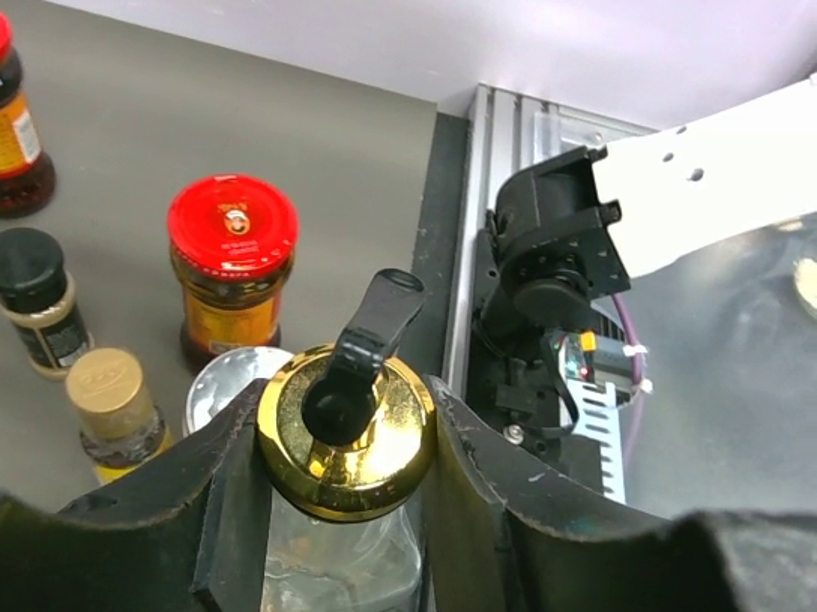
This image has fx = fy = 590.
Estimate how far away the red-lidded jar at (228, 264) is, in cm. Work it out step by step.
Actual span: about 6.2 cm
Edges: (175, 273), (295, 255)
Apparent span = sqrt((295 - 175)^2 + (273 - 255)^2) = 121 px
Distance = focal length * actual span / apparent span = 590 * 6.2 / 121 = 30.2 cm
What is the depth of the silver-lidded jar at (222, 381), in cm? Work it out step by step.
Actual span: about 4.3 cm
Edges: (185, 410), (271, 346)
Apparent span = sqrt((271 - 185)^2 + (410 - 346)^2) = 107 px
Distance = focal length * actual span / apparent span = 590 * 4.3 / 107 = 23.7 cm
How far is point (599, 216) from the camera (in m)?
0.308
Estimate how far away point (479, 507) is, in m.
0.073
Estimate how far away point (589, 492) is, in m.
0.079
